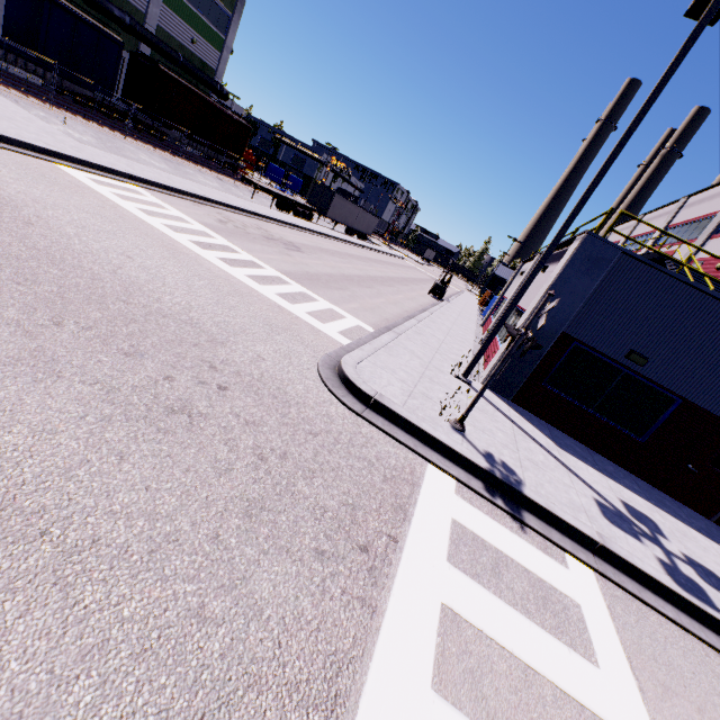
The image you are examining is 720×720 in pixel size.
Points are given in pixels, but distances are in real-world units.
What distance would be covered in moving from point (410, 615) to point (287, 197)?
31594 millimetres

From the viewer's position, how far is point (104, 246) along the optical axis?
285 inches

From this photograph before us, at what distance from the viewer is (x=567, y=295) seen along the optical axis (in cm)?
979

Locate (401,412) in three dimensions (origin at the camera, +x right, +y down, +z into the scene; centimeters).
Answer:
(73, 93, 639)

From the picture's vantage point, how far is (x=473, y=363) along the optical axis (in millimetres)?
10172

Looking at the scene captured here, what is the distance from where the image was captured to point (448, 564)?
13.6 feet

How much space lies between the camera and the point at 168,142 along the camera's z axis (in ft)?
106

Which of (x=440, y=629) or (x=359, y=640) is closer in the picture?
(x=359, y=640)

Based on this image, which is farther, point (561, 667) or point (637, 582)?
point (637, 582)

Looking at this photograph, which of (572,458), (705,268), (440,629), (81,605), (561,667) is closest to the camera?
(81,605)

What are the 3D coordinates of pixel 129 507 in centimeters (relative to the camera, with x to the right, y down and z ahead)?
(-190, 122, 297)

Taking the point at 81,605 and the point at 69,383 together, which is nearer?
the point at 81,605

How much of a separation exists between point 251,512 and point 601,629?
14.7 feet

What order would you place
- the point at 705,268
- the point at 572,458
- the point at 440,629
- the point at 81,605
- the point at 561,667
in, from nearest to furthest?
the point at 81,605, the point at 440,629, the point at 561,667, the point at 572,458, the point at 705,268

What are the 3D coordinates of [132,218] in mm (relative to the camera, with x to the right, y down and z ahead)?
(-6140, -3805, 9703)

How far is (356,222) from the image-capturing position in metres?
45.1

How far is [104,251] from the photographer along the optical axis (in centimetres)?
706

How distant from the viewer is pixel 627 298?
9.56 meters

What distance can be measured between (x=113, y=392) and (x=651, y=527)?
9.87 metres

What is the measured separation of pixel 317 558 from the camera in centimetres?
339

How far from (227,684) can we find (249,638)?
0.29 meters

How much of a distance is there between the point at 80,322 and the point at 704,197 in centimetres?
3552

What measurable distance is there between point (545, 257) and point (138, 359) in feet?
29.9
